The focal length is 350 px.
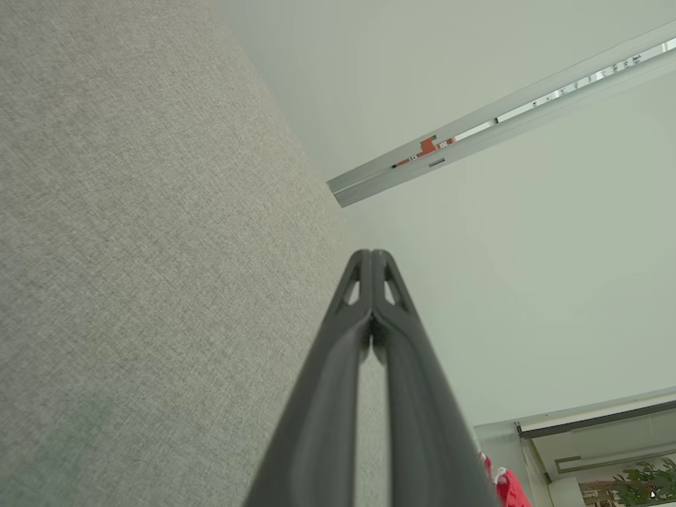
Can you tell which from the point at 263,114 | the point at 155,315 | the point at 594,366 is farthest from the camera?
the point at 594,366

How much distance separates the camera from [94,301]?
0.159 metres

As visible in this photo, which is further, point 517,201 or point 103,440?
point 517,201

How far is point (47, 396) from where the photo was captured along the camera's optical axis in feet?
0.449

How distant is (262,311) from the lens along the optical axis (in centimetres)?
24.4

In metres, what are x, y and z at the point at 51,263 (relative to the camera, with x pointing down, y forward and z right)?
(0.004, 0.149, -0.121)

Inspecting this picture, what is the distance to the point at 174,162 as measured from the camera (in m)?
0.221

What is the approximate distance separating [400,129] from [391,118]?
30 millimetres

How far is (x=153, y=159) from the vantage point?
0.208 metres

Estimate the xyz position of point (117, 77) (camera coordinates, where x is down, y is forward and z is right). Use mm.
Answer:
(-105, 206, -132)

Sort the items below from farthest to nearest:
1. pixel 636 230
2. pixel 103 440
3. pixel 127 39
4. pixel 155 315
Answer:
pixel 636 230 → pixel 127 39 → pixel 155 315 → pixel 103 440

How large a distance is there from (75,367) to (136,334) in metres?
0.028

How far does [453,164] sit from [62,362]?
0.713 m

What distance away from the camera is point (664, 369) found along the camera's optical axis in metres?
0.890

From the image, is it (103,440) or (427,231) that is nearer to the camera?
(103,440)

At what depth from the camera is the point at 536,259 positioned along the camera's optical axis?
31.22 inches

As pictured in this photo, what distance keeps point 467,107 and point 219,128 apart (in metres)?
0.547

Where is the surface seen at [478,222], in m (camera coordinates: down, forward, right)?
(-0.071, 0.772, 0.324)

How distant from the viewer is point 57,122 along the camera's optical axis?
0.168m

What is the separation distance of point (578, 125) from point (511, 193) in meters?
0.178

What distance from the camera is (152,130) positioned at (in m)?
0.214

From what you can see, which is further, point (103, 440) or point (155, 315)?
point (155, 315)

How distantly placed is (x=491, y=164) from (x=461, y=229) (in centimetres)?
16.4
